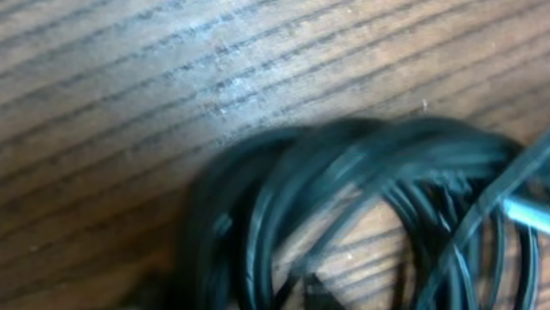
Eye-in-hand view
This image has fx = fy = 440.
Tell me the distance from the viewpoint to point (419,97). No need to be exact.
about 5 in
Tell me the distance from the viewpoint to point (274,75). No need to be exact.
about 5 in
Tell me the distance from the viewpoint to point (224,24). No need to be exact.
about 4 in
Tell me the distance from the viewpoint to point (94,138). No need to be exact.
about 4 in
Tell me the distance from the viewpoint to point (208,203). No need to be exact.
about 4 in
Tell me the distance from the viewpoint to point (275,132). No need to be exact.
about 5 in
